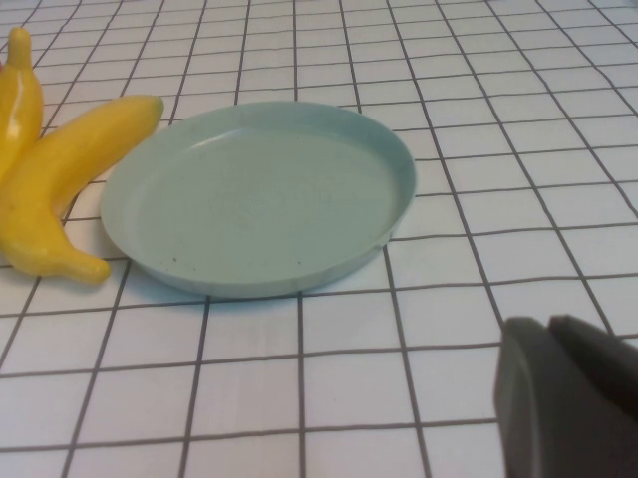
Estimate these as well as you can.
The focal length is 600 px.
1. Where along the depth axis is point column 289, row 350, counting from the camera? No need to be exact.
The depth of point column 289, row 350 is 0.28 m.
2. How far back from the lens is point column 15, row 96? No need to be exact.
The range from the camera to point column 15, row 96 is 0.36 m.
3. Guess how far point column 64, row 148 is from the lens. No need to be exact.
The distance between the lens and point column 64, row 148 is 0.36 m.
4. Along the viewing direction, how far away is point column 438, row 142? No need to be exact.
The camera is separated from point column 438, row 142 by 0.42 m.
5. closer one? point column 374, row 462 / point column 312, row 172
From the camera's viewpoint, the closer of point column 374, row 462 and point column 312, row 172 is point column 374, row 462.
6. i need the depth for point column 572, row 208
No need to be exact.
The range from the camera to point column 572, row 208 is 0.36 m.
